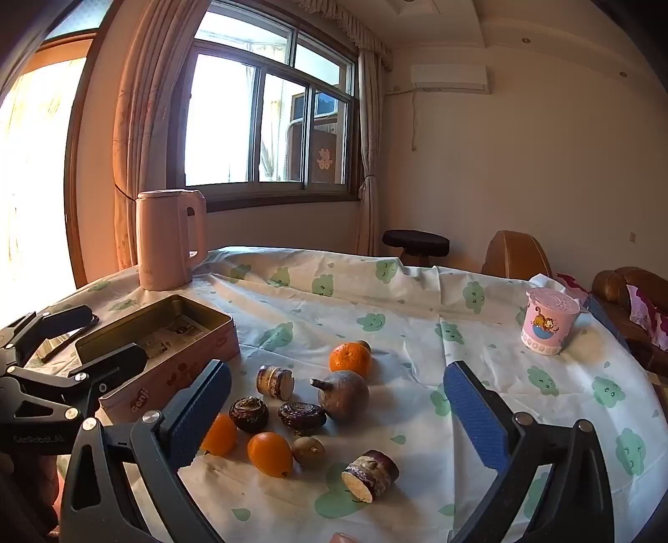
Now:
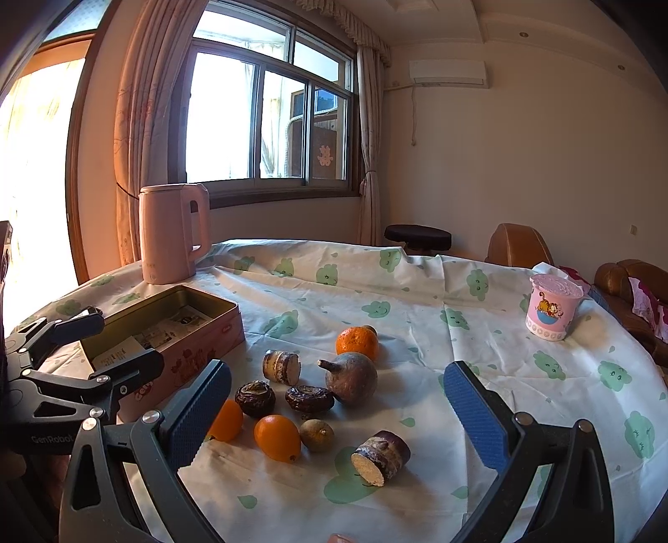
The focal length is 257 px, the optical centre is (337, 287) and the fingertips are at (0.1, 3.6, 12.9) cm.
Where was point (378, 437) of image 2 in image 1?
[368, 456]
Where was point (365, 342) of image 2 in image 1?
[359, 359]
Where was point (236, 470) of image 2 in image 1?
[229, 484]
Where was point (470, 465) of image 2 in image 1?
[458, 483]
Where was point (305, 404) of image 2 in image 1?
[297, 422]
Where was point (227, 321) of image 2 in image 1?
[222, 334]
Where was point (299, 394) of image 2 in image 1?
[292, 411]
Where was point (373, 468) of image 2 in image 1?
[361, 486]
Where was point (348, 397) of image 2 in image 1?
[339, 415]
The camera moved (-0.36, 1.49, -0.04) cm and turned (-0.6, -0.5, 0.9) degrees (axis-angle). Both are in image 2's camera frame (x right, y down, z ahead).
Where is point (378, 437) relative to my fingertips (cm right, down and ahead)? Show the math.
Same point in image 1: (368, 456)
Lens distortion: too large to triangulate
Depth ≈ 15.6 cm
Right of the camera ≈ 2.9 cm
Down from the camera ≈ 10.4 cm
From the fingertips = (right, down, depth) - fingertips = (2.9, 10.4, 15.6) - (0.1, 3.6, 12.9) = (2.8, 6.8, 2.7) cm
Is that point where the fingertips would close? no
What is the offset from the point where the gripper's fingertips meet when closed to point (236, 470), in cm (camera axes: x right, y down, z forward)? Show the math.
Same point in image 1: (229, 484)
Lens distortion: too large to triangulate
Depth ≈ 14.5 cm
Right of the camera ≈ -7.5 cm
Down from the camera ≈ 13.7 cm
From the fingertips = (right, down, depth) - fingertips = (-7.5, 13.7, 14.5) - (0.1, 3.6, 12.9) = (-7.6, 10.1, 1.6) cm
Is that point where the fingertips would close? no
